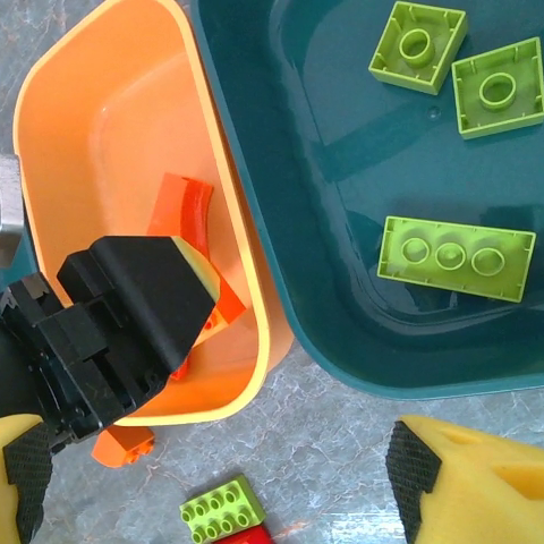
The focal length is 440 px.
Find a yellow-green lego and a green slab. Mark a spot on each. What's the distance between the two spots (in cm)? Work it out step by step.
Yellow-green lego: at (482, 261), depth ~ 20.4 cm
Green slab: at (500, 95), depth ~ 19.2 cm
Gap in the image plane ~ 7.2 cm
Depth gap = 20.4 - 19.2 = 1.2 cm
Total distance = sqrt(gap in the image plane**2 + depth gap**2) = sqrt(7.2**2 + 1.2**2) = 7.3 cm
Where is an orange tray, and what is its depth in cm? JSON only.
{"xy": [115, 110], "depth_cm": 33.9}
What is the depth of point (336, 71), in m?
0.246
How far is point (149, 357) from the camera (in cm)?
17.0
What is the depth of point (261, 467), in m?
0.300
